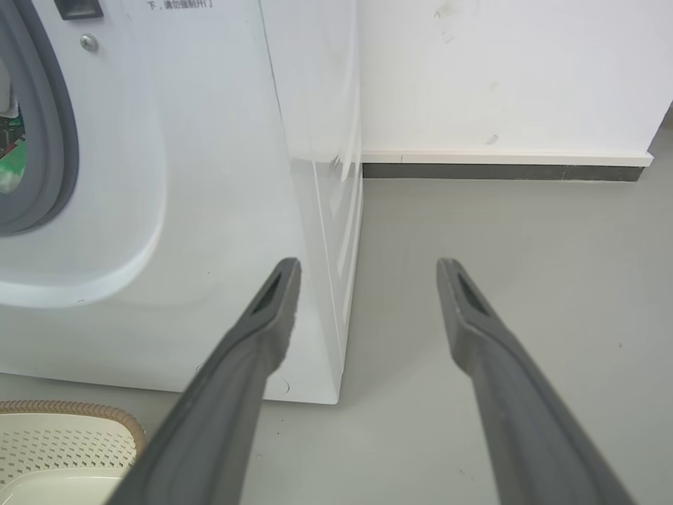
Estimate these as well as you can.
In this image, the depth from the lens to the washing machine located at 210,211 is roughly nine inches.
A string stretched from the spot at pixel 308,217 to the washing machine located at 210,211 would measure three inches.
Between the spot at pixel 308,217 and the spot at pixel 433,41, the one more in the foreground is the spot at pixel 308,217.
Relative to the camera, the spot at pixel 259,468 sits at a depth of eighteen inches.
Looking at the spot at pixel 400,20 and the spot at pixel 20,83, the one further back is the spot at pixel 400,20.
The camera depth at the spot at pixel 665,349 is nineteen inches.
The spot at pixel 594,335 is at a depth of twenty-one inches.
